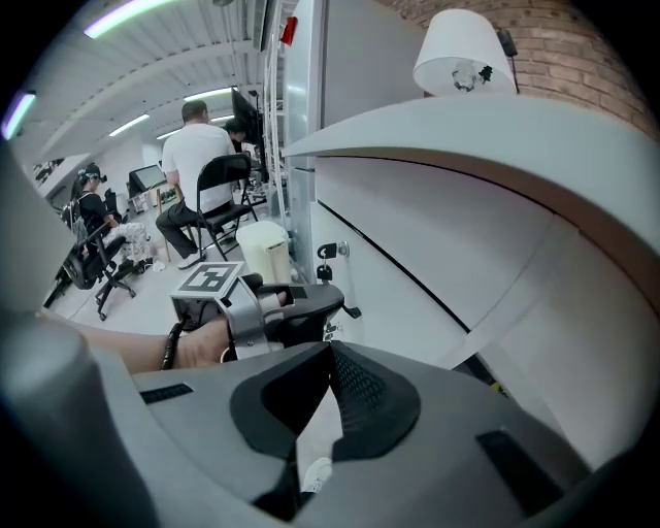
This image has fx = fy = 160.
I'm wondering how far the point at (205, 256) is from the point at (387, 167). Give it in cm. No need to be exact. 158 cm
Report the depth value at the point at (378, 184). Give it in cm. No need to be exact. 13 cm
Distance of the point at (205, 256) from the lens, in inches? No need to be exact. 46 in
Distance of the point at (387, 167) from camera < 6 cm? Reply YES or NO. NO
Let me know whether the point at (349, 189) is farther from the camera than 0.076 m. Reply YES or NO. YES
